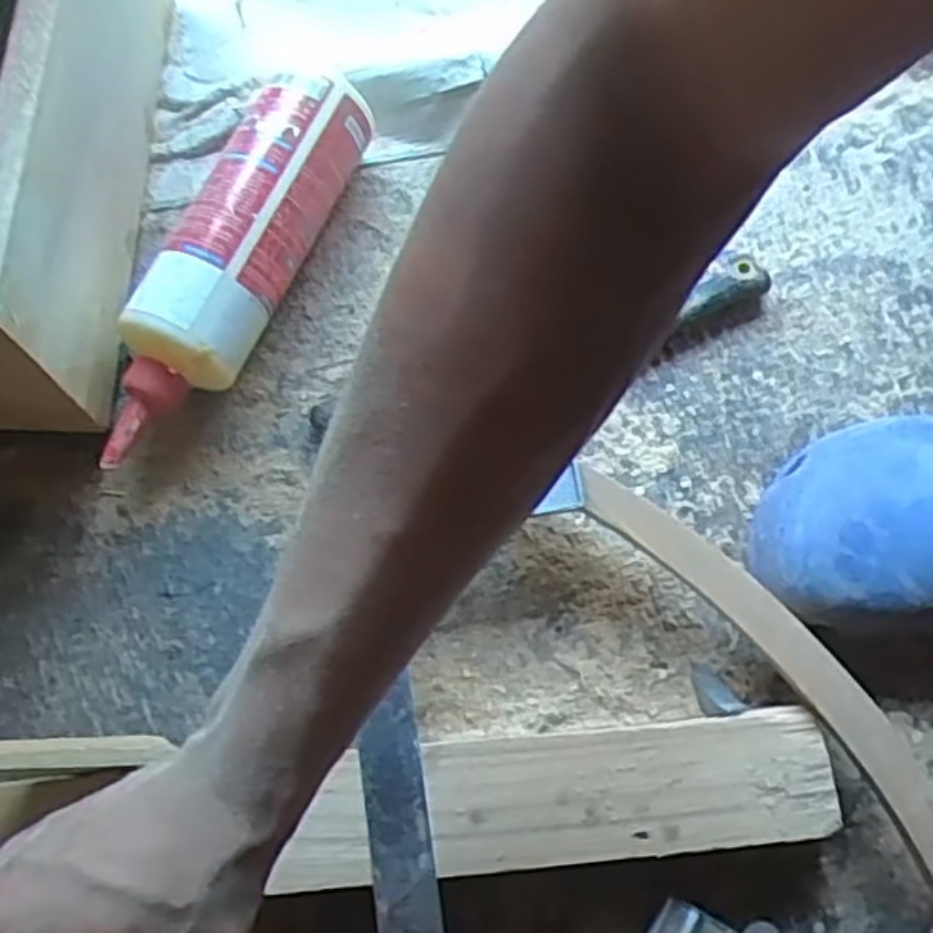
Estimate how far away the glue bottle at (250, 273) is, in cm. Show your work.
Edge pixels: (339, 78), (103, 470)
Actual span ≈ 25.1 cm
Span in the image = sqrt((339 - 103)^2 + (470 - 78)^2) = 458 px
Focal length ≈ 940 px
Depth = focal length * actual span / span in the image = 940 * 25.1 / 458 = 51.5 cm
